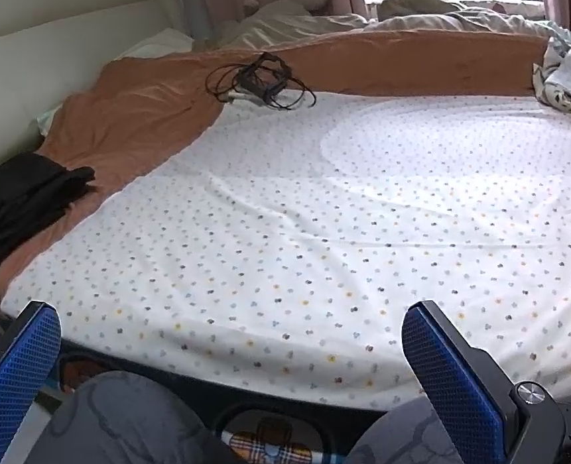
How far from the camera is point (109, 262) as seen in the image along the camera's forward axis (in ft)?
1.666

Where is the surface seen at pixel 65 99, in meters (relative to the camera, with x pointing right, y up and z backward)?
(-0.672, 0.402, -1.094)

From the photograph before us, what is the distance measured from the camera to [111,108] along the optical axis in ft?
3.394

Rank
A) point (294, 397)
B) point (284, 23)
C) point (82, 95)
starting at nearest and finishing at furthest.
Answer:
point (294, 397)
point (82, 95)
point (284, 23)

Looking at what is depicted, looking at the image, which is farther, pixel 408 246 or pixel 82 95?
pixel 82 95

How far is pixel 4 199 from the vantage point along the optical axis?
550 mm

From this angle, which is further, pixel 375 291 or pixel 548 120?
pixel 548 120

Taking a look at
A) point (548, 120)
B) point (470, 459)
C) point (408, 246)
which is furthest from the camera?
point (548, 120)

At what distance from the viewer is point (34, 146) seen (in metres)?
1.064

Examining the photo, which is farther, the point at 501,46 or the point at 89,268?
the point at 501,46

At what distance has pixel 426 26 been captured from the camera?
1.026m

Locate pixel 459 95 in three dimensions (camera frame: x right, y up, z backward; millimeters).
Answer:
(475, 348, -986)

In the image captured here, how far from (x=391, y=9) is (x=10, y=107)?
4.266 feet

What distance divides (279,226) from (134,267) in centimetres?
19.1

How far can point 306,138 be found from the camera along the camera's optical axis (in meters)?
0.827

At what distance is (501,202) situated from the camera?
0.511 meters

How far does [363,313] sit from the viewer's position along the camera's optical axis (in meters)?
0.384

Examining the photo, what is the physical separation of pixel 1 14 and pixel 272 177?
1053 mm

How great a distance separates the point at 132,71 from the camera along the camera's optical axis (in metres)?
1.220

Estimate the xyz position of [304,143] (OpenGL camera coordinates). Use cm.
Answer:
(3.8, 17.4, -80.6)

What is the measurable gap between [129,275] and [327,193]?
297mm

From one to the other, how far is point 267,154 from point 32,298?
1.640 feet

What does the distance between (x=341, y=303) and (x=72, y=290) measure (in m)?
0.324
